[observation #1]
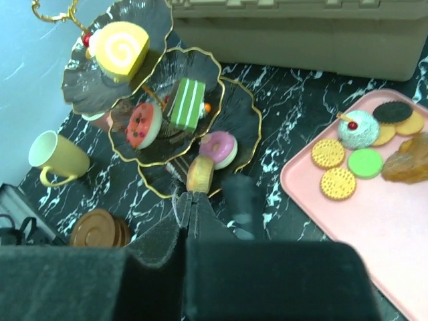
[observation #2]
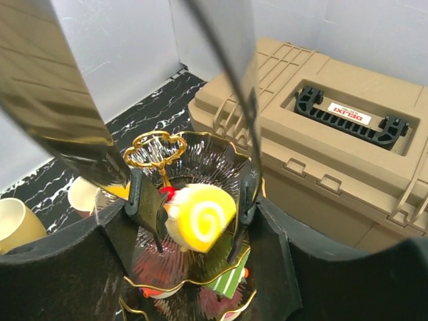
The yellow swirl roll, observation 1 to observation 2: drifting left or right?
Right.
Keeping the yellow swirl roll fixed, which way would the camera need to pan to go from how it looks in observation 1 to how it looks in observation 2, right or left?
Left.
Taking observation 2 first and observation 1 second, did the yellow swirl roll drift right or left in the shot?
Left.
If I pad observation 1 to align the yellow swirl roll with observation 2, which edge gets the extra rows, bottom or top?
Top.
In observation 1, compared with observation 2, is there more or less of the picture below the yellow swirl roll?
More.
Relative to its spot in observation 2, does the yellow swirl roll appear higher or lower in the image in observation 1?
Higher.
